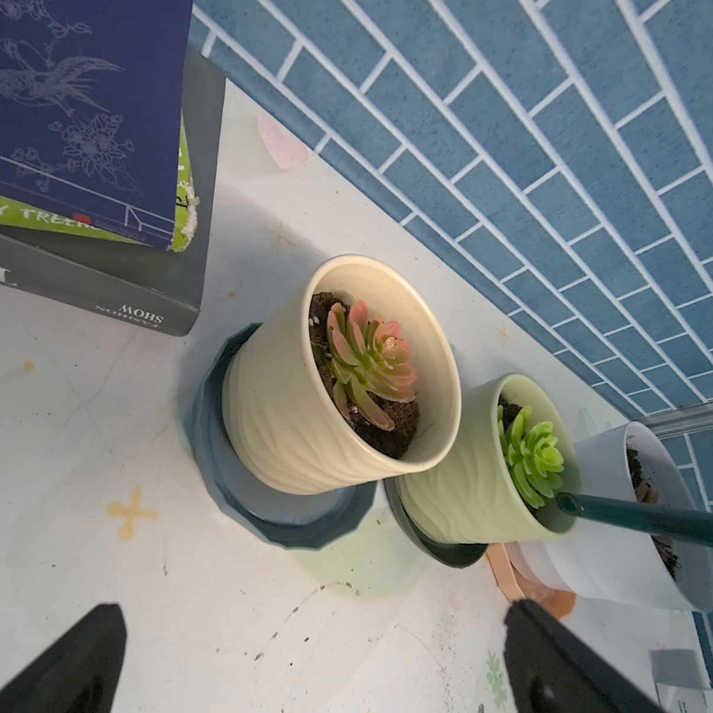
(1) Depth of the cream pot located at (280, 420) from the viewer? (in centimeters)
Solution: 18.4 cm
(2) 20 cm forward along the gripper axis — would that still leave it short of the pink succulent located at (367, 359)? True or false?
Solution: false
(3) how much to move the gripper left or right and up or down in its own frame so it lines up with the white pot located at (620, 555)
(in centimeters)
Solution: 20.8 cm right; 13.3 cm down
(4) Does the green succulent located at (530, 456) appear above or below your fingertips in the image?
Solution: above
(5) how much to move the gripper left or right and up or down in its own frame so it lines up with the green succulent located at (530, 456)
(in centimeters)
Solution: 13.7 cm right; 6.6 cm down
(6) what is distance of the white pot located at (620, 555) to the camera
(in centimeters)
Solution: 27.0 cm
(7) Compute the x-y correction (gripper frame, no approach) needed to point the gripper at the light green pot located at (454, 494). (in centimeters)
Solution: 8.9 cm right; 8.8 cm down
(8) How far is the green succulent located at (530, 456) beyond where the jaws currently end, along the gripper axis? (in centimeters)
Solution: 14.3 cm
